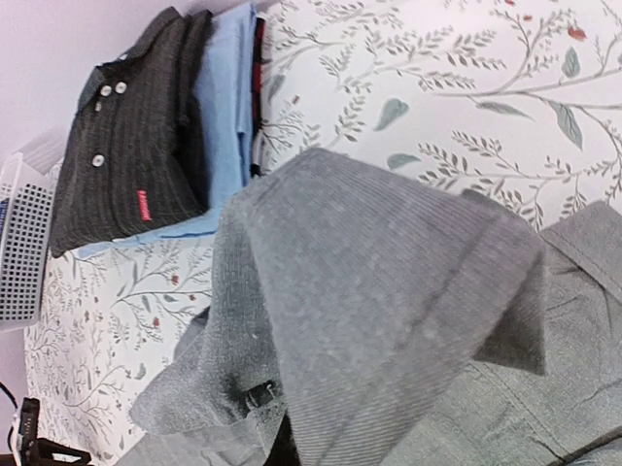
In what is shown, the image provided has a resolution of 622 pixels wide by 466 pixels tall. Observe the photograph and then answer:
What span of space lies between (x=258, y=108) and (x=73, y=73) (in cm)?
33.3

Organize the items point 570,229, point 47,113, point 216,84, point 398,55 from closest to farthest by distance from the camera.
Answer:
point 570,229, point 398,55, point 216,84, point 47,113

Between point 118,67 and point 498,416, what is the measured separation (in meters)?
0.43

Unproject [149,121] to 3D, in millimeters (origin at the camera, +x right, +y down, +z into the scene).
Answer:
(-132, -89, 236)

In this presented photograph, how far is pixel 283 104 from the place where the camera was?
276mm

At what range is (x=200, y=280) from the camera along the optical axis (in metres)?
0.28

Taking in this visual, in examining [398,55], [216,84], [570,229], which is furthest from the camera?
[216,84]

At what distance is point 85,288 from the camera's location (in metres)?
0.39

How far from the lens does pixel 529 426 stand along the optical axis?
14.7 cm

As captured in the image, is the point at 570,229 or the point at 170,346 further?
the point at 170,346

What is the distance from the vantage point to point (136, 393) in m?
0.30

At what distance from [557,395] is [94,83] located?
50.2 centimetres

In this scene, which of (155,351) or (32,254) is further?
(32,254)

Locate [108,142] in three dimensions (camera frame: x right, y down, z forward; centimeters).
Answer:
(-18.5, -8.1, 25.4)

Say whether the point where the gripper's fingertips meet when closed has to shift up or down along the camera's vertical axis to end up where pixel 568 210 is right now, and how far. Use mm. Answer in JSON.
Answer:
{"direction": "up", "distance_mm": 65}

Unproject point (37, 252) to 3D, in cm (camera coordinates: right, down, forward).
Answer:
(-50.7, 4.0, 46.4)

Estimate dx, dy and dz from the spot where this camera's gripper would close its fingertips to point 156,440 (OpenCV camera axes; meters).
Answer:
(-0.166, 0.168, 0.182)

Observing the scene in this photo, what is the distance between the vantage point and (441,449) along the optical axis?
0.17m

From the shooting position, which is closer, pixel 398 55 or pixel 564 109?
pixel 564 109

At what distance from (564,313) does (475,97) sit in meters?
0.15

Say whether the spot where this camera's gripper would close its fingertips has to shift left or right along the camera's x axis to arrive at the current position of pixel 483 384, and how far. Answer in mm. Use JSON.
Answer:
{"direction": "right", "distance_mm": 102}

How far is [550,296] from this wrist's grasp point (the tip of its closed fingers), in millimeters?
154

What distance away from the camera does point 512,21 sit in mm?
193

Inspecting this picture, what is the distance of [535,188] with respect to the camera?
0.17m

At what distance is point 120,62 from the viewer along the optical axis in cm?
26.4

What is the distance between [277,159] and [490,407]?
23.9 centimetres

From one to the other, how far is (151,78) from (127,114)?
0.126 feet
